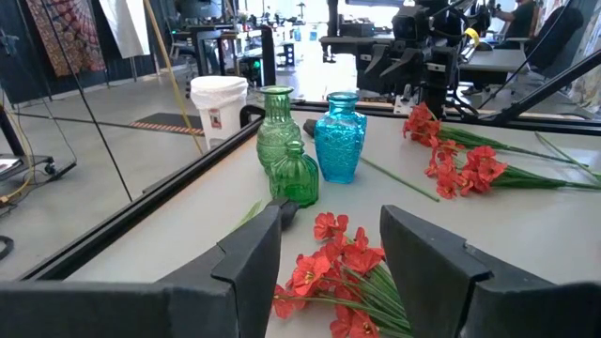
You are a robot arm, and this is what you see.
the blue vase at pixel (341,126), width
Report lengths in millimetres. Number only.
69

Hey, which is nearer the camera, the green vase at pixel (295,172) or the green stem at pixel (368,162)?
green vase

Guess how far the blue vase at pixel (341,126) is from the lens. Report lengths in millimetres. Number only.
420

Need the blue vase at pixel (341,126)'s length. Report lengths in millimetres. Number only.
135

